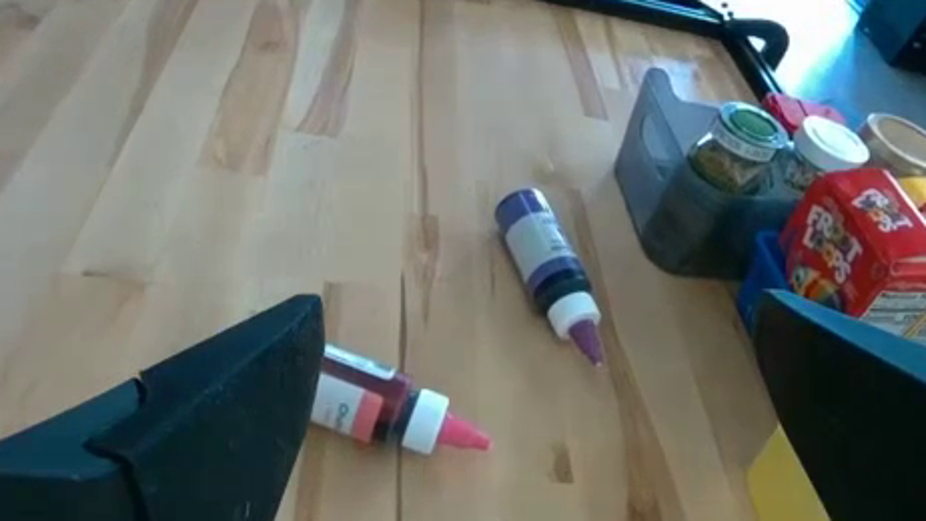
With y measured upward from the image's bottom edge, which of the purple cap seen at x=584, y=333 or the lid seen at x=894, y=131 comes first when sorting by y ascending?
=> The purple cap
Measured horizontally, which is nearer the right border of the photo: the lid or the purple cap seen at x=584, y=333?
=> The lid
A tight bounding box around the purple-capped bottle seen at x=548, y=263 must grow to also include the green-capped spice jar. Which side edge has to be pushed outward, the right or left one?
=> Right
Which is horizontally closer to the left edge of the image, the purple-capped bottle seen at x=548, y=263 or the lid?
=> The purple-capped bottle
If you covered the half of the photo that doesn't show the green-capped spice jar, which half would stay visible, right or left?
=> Right
